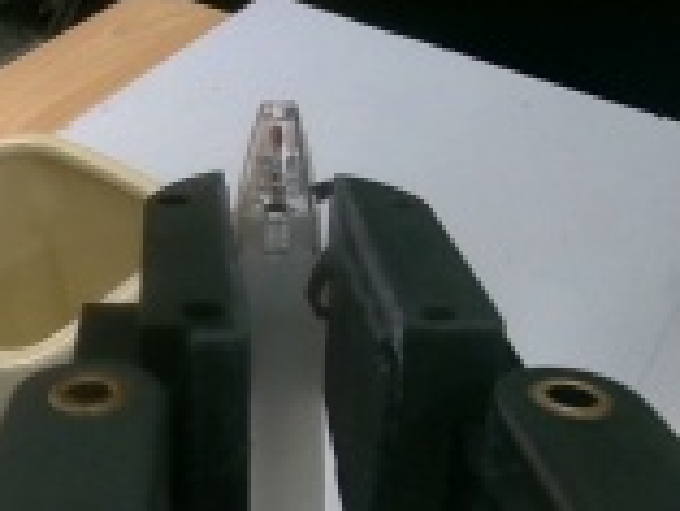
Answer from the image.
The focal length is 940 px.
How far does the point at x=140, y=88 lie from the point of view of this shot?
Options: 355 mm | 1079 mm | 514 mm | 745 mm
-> 514 mm
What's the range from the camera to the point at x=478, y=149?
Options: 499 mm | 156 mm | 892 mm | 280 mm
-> 499 mm
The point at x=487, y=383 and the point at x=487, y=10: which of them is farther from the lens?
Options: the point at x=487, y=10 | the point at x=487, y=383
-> the point at x=487, y=10
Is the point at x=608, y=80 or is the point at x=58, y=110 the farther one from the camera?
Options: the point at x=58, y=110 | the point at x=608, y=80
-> the point at x=608, y=80
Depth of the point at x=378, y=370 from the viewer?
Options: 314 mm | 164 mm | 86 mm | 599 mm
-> 86 mm
